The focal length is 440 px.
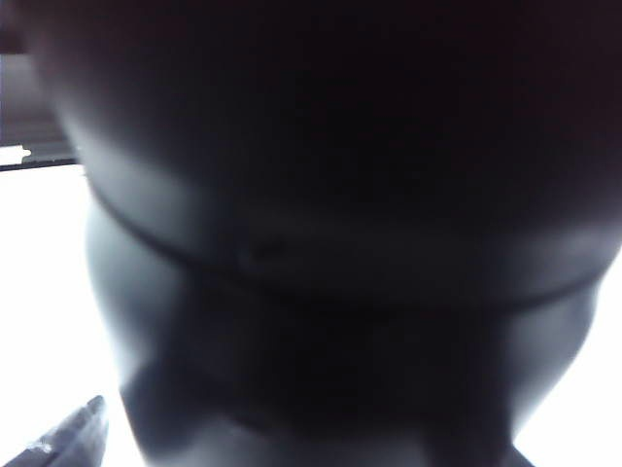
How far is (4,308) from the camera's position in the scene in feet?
0.756

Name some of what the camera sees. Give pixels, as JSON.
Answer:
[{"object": "thermos", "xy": [331, 194]}]

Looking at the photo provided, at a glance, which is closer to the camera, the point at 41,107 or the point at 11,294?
the point at 11,294

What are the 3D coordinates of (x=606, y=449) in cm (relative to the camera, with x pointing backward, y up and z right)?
(-21.1, -10.3, 13.8)

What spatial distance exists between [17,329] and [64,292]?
0.029m

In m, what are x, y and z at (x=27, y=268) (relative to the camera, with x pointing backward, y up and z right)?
(-0.254, -0.019, -0.167)

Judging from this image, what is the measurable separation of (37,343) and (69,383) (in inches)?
1.23

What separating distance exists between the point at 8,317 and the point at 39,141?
0.626 ft

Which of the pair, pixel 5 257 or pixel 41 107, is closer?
pixel 5 257

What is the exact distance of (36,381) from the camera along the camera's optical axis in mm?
202

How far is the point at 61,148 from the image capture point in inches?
14.09

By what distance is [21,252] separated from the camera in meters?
0.264

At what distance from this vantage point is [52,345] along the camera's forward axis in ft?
0.713

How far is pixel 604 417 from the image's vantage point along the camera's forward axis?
8.84 inches

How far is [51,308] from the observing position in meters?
0.234

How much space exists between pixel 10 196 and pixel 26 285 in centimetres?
9.3

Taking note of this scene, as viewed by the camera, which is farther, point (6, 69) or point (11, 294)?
point (6, 69)

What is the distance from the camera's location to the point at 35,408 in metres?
0.192
